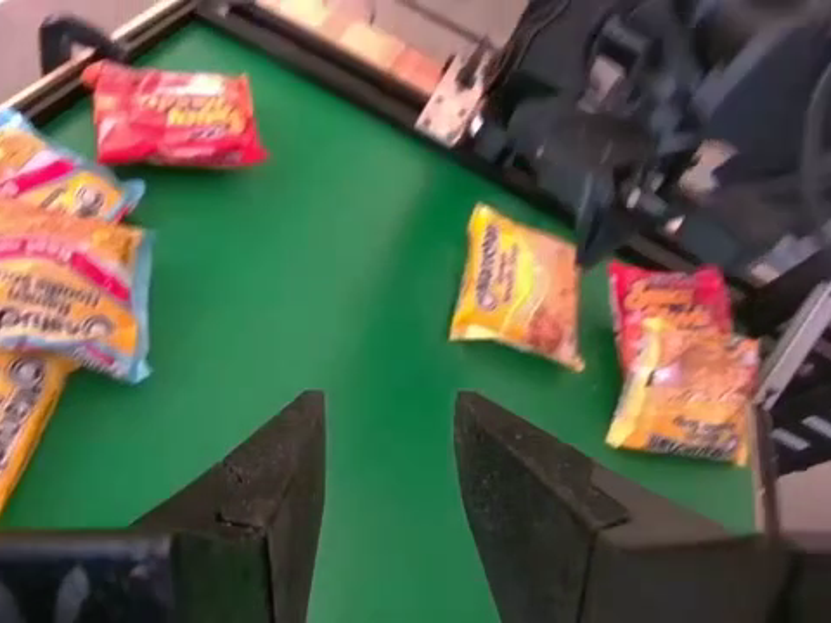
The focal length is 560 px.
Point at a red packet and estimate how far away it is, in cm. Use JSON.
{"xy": [172, 118], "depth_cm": 48.2}
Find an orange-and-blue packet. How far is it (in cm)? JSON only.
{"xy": [7, 284], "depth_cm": 32.7}
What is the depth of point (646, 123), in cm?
33.2
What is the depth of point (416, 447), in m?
0.43
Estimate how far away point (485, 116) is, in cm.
60.7
